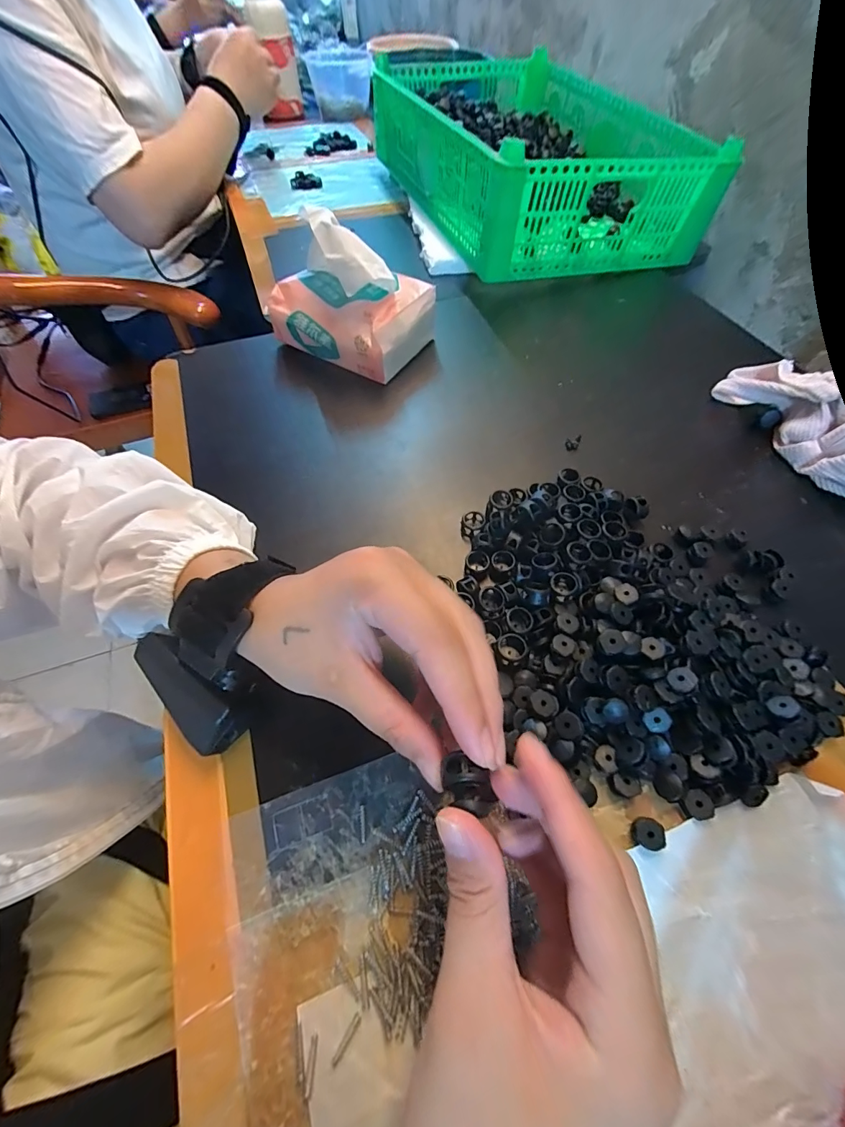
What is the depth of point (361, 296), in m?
0.337
